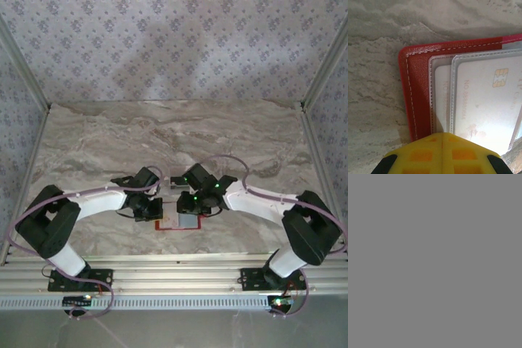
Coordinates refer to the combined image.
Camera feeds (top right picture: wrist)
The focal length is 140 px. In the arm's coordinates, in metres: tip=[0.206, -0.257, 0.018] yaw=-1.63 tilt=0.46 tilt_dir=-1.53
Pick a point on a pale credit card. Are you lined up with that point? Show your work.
Pale credit card: at (485, 105)
Going straight down, the gripper lands at: (437, 133)
Offset right in the image ≈ 0.031 m
Offset up in the image ≈ 0.020 m
Image right, in the arm's axes = (cos(yaw), sin(yaw)) = (cos(-1.63), sin(-1.63)) = (-0.059, -0.998)
Image up, in the arm's axes = (-sin(yaw), cos(yaw)) = (0.998, -0.059)
Move = offset right · image right + offset up · image up = 0.031 · (-0.059, -0.998) + 0.020 · (0.998, -0.059) = (0.018, -0.032) m
Target = tip + move = (0.206, -0.257) + (0.018, -0.032) = (0.224, -0.289) m
Length of the move = √(0.018² + (-0.032)²) = 0.037 m
Lined up (within 0.02 m)? 0.037 ≥ 0.02, so no
